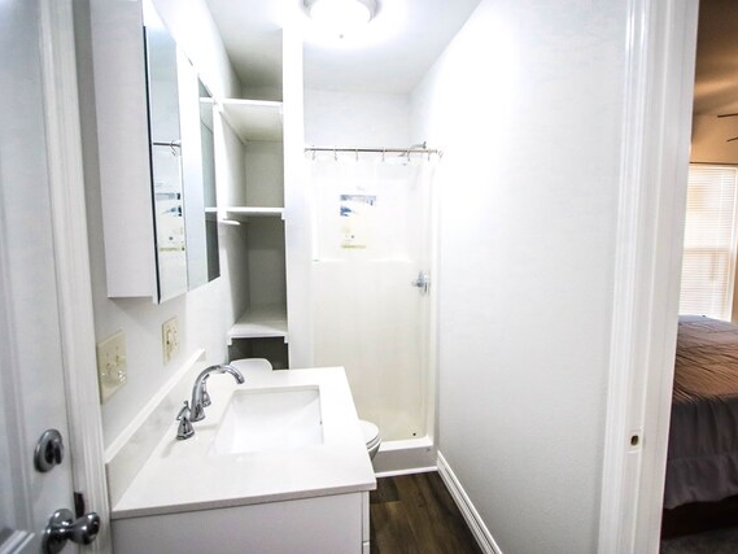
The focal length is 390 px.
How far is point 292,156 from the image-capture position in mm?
1820

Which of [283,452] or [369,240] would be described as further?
[369,240]

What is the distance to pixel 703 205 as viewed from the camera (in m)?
3.79

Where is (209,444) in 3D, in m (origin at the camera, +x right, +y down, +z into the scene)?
(-0.47, 0.49, 1.16)

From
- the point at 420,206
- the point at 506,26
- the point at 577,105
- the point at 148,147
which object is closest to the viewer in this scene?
the point at 148,147

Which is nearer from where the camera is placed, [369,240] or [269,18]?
[269,18]

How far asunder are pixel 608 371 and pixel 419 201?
164 cm

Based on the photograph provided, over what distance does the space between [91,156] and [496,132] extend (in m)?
1.39

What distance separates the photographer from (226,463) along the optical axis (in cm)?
104

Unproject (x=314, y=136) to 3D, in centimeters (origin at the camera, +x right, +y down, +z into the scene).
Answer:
(-38, -100, 277)

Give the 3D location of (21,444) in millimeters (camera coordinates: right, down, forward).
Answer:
(-550, 266, 641)

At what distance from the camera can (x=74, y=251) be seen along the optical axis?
0.74 meters

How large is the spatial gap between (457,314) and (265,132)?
158 cm

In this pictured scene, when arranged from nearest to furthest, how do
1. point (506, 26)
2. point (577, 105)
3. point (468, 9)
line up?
point (577, 105)
point (506, 26)
point (468, 9)

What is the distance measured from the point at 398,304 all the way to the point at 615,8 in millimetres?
1827

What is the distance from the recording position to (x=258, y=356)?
8.89ft

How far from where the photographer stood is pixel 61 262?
2.39 feet

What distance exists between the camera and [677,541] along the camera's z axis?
1805mm

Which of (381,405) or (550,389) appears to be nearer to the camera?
(550,389)

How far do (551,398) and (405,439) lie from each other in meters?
1.49

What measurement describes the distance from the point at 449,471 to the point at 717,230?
3896mm

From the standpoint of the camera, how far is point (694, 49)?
86cm

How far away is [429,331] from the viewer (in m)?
2.41
